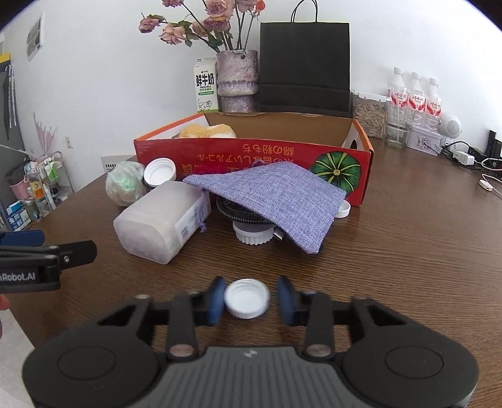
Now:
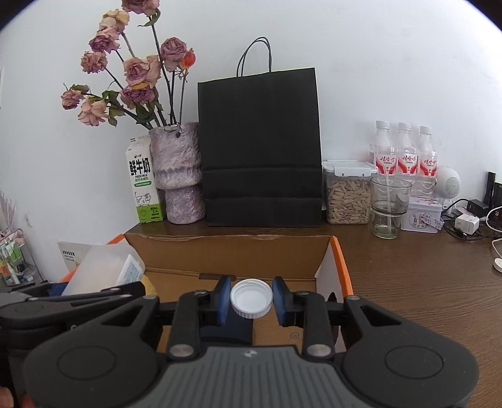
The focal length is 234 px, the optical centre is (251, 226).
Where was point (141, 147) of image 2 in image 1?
[208, 65]
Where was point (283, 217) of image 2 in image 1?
hidden
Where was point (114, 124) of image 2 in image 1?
[189, 45]
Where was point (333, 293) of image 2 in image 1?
[353, 140]
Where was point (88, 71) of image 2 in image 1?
[168, 5]
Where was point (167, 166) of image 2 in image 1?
[231, 78]
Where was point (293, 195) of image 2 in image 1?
[327, 107]
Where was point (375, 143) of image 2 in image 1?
[392, 83]
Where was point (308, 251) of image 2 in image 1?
[338, 128]
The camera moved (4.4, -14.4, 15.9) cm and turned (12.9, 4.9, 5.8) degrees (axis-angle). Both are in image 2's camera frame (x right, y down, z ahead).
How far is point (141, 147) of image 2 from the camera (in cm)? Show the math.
Match in image 1: (208, 65)
Lens distortion: too large to triangulate
Depth ≈ 52.9 cm
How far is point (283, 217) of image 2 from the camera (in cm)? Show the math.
Match in image 1: hidden, so can't triangulate
Depth ≈ 49.6 cm
